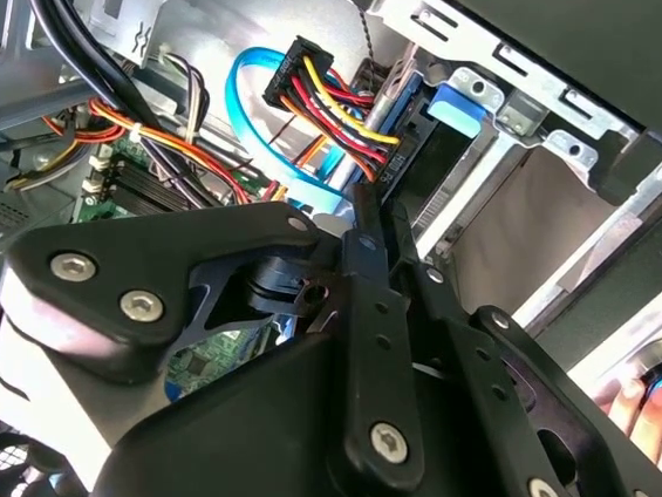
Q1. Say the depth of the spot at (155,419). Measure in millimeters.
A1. 62 mm or so.

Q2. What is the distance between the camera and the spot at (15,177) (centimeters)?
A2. 33.9 cm, roughly.

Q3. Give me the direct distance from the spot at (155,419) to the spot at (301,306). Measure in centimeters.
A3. Approximately 5.4 cm.

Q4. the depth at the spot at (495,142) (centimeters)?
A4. Maybe 14.6 cm.

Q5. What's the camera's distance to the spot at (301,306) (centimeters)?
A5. The depth is 11.3 cm.

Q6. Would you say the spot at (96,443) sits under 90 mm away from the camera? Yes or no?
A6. yes

